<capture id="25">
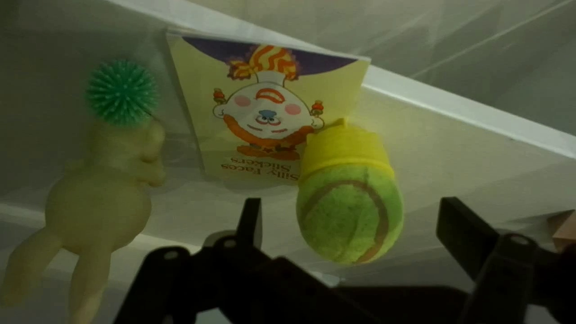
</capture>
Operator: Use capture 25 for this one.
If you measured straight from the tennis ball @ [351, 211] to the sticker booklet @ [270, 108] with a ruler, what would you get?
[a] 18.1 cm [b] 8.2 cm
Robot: b
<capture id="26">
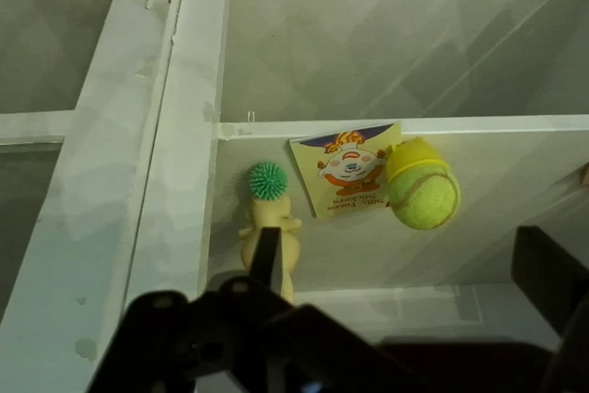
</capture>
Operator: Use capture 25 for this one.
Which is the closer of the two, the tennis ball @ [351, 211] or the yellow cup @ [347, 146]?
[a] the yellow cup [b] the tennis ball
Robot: b
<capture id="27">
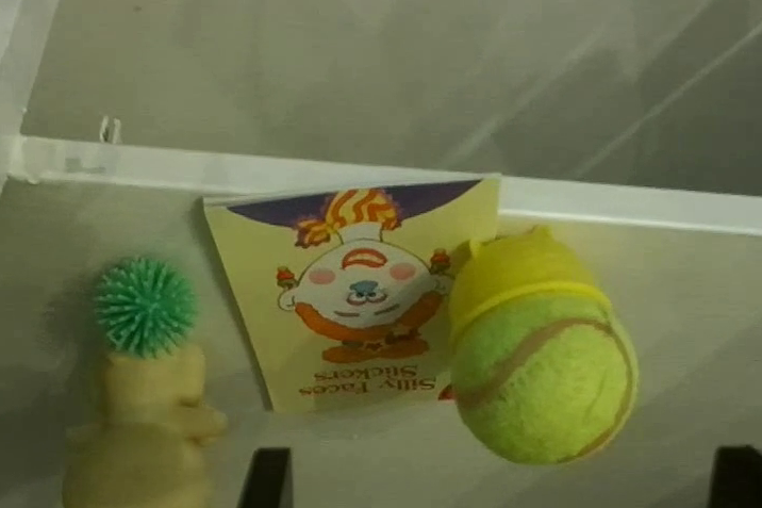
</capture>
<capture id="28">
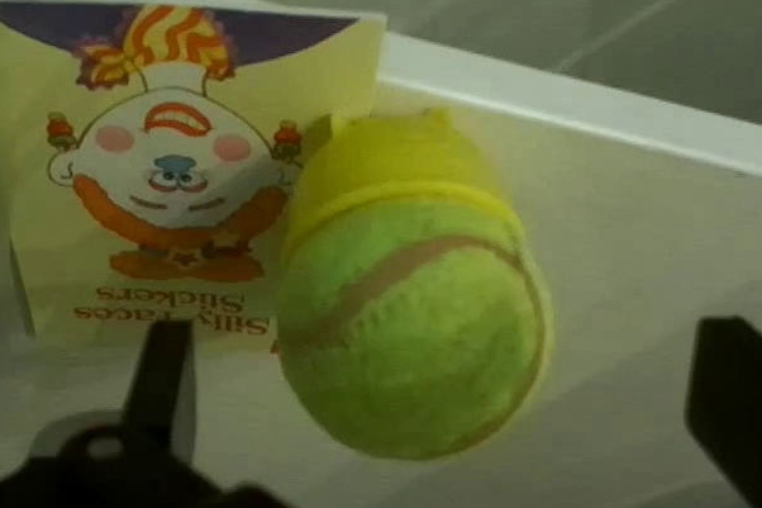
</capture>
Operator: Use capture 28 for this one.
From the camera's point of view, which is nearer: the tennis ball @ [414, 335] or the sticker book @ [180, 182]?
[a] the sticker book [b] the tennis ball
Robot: b
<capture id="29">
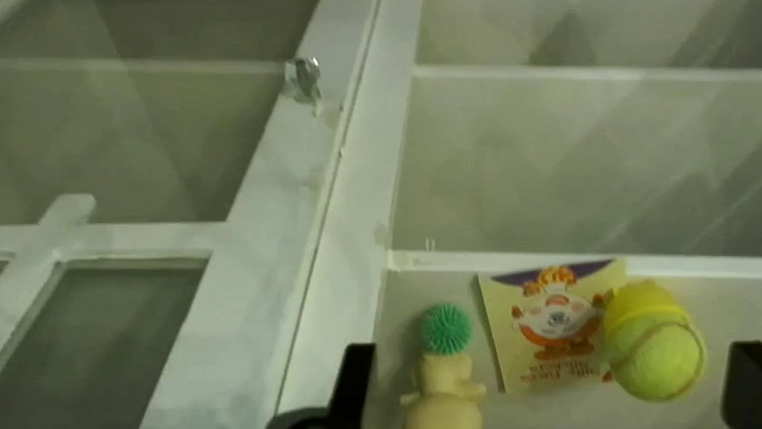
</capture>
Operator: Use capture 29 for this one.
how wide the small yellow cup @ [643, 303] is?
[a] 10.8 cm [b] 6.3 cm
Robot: b
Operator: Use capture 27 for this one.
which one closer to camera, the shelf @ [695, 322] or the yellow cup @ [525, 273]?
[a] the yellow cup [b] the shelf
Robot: a
